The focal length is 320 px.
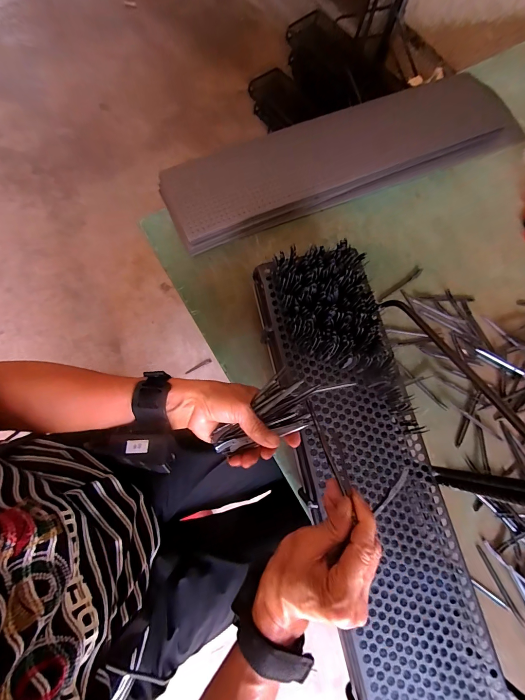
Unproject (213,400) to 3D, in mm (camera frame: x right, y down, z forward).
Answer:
(-49, 50, 315)

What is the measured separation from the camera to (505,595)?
415 millimetres

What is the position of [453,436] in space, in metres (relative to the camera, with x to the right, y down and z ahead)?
(0.277, 0.126, 0.467)

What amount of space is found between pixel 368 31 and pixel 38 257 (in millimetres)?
1363

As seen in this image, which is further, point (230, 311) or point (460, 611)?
point (230, 311)

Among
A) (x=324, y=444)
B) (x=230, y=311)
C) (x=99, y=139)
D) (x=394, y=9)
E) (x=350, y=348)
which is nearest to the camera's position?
(x=324, y=444)

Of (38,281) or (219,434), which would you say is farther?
(38,281)

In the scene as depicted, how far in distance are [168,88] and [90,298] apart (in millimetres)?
1001

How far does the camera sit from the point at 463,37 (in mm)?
961

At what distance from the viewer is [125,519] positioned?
0.370m

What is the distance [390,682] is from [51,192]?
150.8 centimetres

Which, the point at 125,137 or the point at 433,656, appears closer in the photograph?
the point at 433,656

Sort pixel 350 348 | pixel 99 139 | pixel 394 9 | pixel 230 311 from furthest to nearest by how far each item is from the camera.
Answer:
pixel 99 139, pixel 394 9, pixel 230 311, pixel 350 348

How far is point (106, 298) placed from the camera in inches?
42.30

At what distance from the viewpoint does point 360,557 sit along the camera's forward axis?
22.6 centimetres

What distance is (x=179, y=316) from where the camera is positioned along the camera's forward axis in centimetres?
107.7

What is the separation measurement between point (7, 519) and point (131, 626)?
0.720 ft

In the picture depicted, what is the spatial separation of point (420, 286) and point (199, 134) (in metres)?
1.239

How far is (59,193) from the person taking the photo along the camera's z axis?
1.134 metres

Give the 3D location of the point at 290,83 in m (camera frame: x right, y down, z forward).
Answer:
(0.111, -1.053, 1.253)

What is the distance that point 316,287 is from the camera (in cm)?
38.6

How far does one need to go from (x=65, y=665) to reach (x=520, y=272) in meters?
0.749

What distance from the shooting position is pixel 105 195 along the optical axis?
1172 mm
